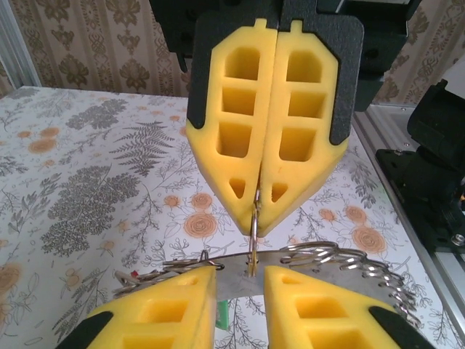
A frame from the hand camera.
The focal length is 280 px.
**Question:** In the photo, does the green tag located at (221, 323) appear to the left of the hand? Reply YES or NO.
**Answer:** YES

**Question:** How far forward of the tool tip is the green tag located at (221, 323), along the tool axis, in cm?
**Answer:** About 9.7 cm

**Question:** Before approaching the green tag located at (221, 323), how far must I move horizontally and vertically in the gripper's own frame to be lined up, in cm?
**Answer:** Left by 1.4 cm, down by 15.3 cm

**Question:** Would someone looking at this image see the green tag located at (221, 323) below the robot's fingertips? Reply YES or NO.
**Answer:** YES

